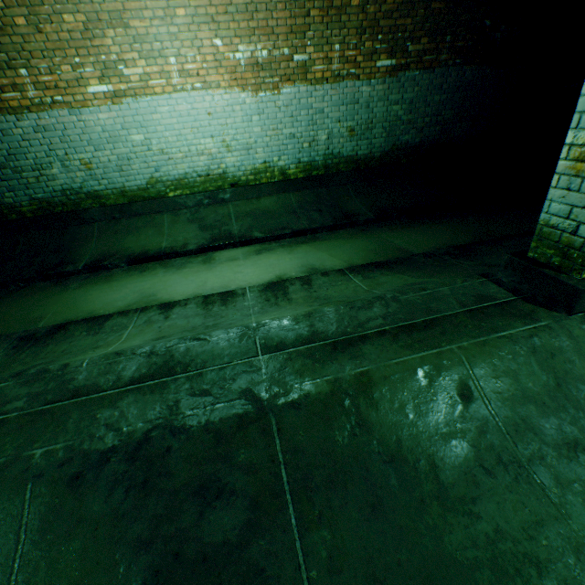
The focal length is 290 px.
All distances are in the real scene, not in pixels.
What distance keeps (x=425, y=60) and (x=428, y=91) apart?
0.53m

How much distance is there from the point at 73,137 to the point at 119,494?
5811 mm

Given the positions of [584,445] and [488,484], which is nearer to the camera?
[488,484]

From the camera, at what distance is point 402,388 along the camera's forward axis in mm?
1762

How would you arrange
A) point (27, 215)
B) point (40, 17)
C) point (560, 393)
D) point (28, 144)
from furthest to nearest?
point (27, 215) → point (28, 144) → point (40, 17) → point (560, 393)

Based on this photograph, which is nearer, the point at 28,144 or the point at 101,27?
the point at 101,27

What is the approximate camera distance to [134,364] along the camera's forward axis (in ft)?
6.87

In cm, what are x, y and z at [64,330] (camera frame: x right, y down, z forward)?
(-246, 41, 316)

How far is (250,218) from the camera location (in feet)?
18.6

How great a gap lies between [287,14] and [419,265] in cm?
461

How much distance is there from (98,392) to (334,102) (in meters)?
6.03

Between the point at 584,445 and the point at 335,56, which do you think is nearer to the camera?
the point at 584,445

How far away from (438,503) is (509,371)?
3.04 feet

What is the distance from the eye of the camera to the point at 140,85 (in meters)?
4.82

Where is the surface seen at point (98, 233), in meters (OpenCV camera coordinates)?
(-3.59, -1.09, 5.41)

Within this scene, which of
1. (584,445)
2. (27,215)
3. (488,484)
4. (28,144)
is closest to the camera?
(488,484)

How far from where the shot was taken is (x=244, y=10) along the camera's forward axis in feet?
15.0

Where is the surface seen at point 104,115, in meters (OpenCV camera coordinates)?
(-3.16, -2.98, 4.92)

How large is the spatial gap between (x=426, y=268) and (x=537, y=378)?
6.19ft

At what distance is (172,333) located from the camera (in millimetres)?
2725

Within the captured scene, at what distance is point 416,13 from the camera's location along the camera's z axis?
16.8ft

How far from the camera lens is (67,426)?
1699 mm

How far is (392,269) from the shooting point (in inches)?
142
